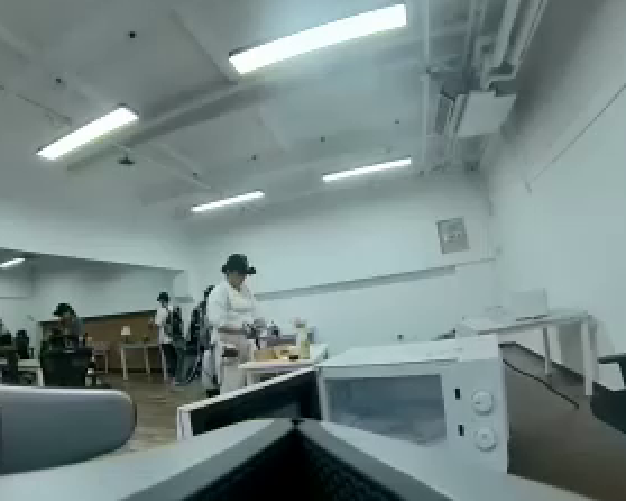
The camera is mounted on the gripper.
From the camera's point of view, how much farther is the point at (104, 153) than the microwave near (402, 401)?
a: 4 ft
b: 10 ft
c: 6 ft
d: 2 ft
b
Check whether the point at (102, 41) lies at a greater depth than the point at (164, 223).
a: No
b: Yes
a
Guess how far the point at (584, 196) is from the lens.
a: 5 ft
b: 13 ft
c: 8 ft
c
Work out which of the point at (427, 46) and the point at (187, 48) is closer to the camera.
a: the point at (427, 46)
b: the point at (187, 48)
a
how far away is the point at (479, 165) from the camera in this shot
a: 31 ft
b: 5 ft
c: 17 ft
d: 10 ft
c
